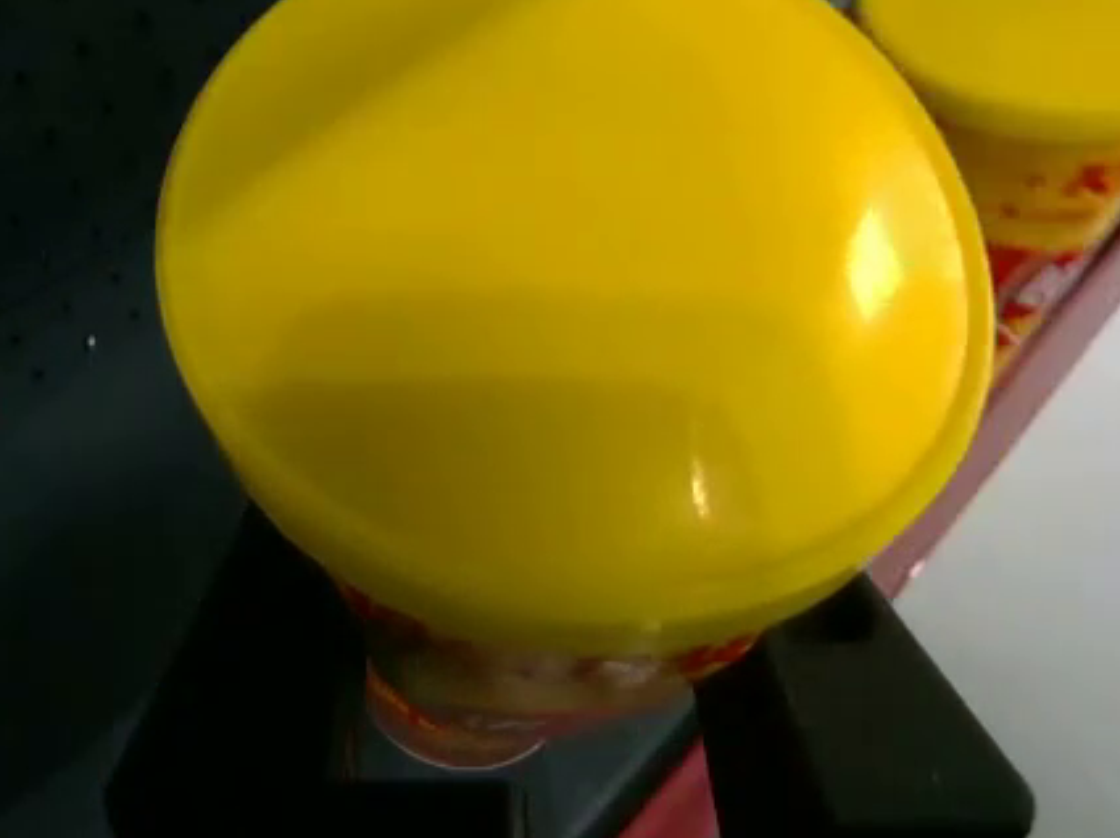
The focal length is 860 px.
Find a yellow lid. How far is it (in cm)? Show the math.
Location: (575, 280)
Edges: (159, 288), (986, 288)
Span in the image = 986 - 159 = 827 px
True span ≈ 6.3 cm
Distance from the camera = focal length × true span / span in the image = 860 × 6.3 / 827 = 6.6 cm
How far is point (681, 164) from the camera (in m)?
0.067
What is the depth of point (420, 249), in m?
0.064
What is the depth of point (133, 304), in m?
0.392
